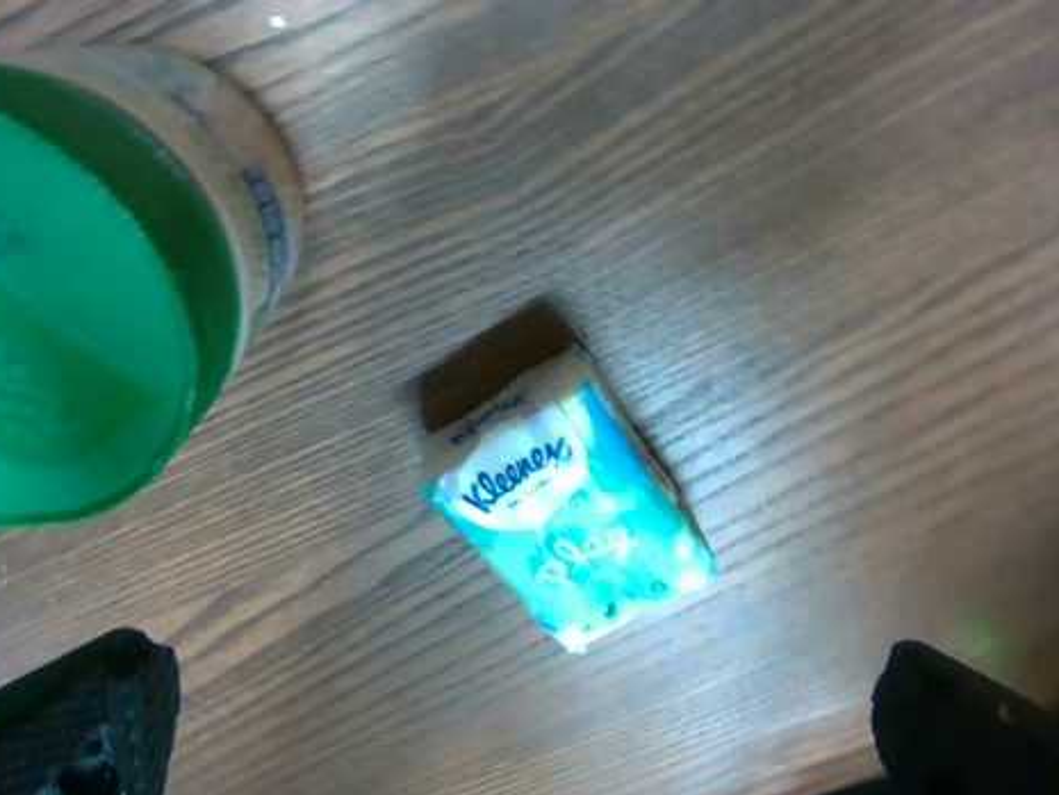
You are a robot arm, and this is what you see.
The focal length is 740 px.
In pixel coordinates, is x of the green-lidded jar minus x of the mint green plastic pack negative or positive?
Answer:
Negative.
Is the green-lidded jar neither left of the centre nor in the exact middle of the photo?
Answer:
No.
Trimming the picture strip by strip from its top, does the green-lidded jar survive longer than the mint green plastic pack?
Answer:
No.
If the mint green plastic pack were picked up and set down right beside the green-lidded jar, would it have moved mostly toward the camera or away from the camera?
Answer:
Toward the camera.
